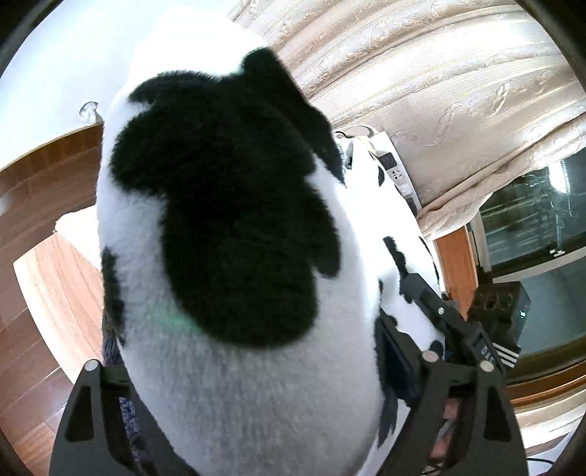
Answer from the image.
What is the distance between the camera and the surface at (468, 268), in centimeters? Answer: 43.1 cm.
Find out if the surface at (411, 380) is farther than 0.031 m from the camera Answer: Yep.
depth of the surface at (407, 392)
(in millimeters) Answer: 66 mm.
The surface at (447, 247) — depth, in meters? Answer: 0.459 m.
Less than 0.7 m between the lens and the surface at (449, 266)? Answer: Yep.
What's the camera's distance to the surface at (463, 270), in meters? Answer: 0.442 m.
